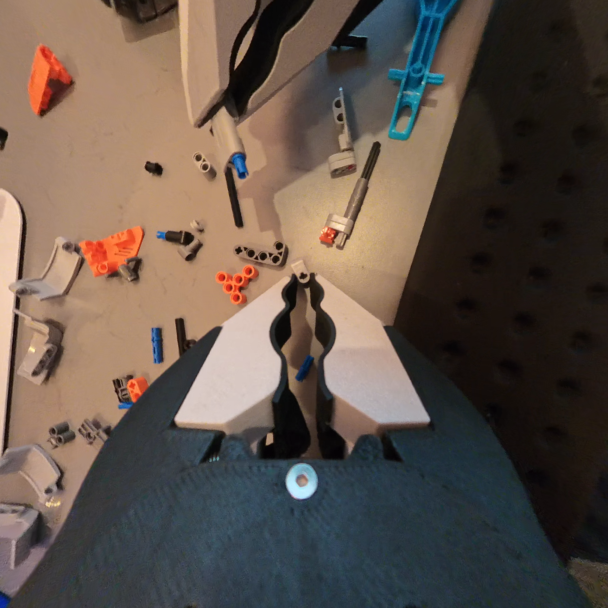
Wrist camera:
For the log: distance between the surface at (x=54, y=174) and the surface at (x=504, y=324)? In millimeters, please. About 309 mm
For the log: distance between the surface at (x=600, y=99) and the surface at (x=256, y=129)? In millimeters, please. About 169 mm
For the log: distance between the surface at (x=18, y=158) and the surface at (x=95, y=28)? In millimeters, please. About 114 mm
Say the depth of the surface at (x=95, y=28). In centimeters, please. About 19 cm
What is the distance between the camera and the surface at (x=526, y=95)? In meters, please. About 0.12 m
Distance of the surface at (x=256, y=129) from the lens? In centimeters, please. About 16 cm
